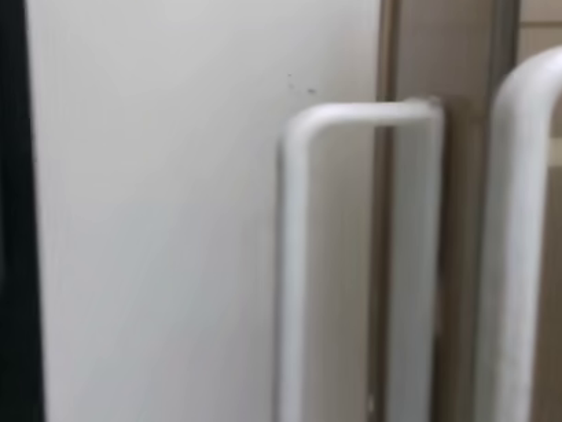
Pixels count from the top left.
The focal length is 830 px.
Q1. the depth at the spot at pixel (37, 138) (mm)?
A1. Around 316 millimeters.

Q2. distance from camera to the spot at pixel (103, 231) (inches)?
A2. It's 12.9 inches away.

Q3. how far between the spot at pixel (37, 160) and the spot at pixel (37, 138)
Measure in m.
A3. About 0.009 meters apart.

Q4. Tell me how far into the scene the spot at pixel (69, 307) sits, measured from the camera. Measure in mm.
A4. About 334 millimeters.

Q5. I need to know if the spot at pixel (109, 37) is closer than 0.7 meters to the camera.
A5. Yes.

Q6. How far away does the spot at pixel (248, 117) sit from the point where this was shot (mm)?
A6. I'd estimate 326 millimeters.

